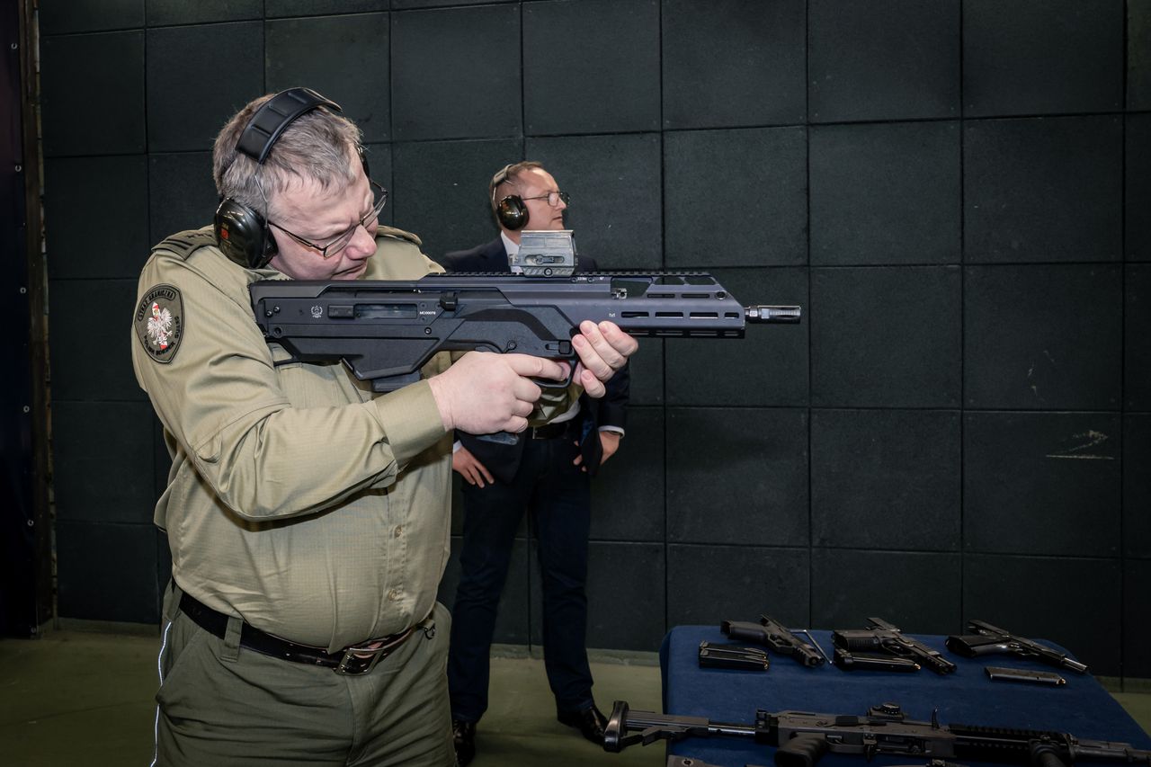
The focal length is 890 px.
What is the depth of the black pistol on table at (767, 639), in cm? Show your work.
Edge pixels: (721, 622), (826, 660)
Real size ≈ 24.9 cm
Size in pixels = √((826 − 721)² + (660 − 622)²) = 112 px
Depth = focal length × real size / size in pixels = 890 × 24.9 / 112 = 197.9 cm
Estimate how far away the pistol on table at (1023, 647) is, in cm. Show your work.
Edge pixels: (945, 646), (1086, 666)
Real size ≈ 30.7 cm
Size in pixels = √((1086 − 945)² + (666 − 646)²) = 142 px
Depth = focal length × real size / size in pixels = 890 × 30.7 / 142 = 192.4 cm
